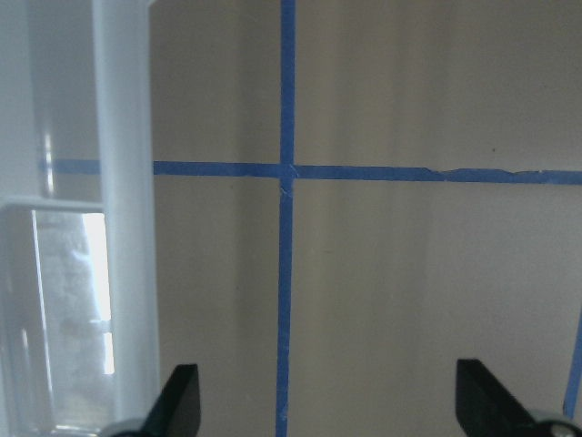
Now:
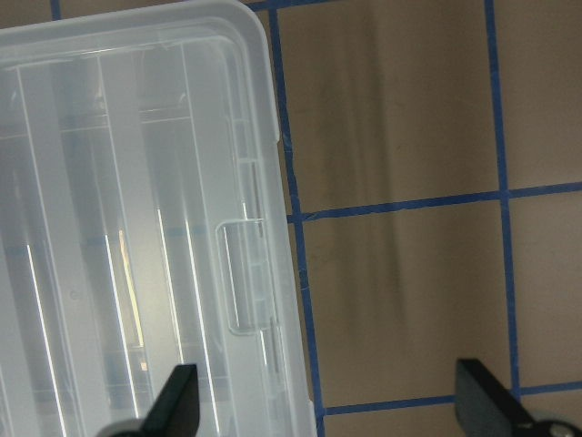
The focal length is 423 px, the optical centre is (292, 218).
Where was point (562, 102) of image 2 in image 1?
[393, 34]
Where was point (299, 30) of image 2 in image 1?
out of view
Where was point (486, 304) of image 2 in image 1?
[249, 329]
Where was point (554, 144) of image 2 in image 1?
[373, 101]
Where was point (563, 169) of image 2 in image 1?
[382, 144]
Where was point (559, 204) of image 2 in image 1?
[371, 197]
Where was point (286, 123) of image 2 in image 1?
out of view
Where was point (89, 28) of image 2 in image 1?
out of view
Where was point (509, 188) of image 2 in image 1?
[297, 162]
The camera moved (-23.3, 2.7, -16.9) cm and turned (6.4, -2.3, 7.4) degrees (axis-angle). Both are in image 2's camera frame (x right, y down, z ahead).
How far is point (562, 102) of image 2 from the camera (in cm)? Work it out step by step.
Match in image 1: (393, 34)
Lens distortion: small
Corrected for the turn = (393, 34) rotated by (-6.4, 2.3, -7.4) degrees = (386, 74)
Disparity in x = 386 - 562 = -176 px
Pixels from centre = 386 - 292 = 94 px
Depth = (focal length * move right - pixels from centre * move ahead) / disparity = (423 * (-23.3) - 94 * (-16.9)) / (-176) = (-9855.9 - (-1588.6)) / (-176) = -8267.3 / (-176) = 47.0 cm
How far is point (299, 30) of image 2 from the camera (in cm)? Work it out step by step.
Match in image 1: out of view, so can't triangulate
Depth ≈ 46.5 cm
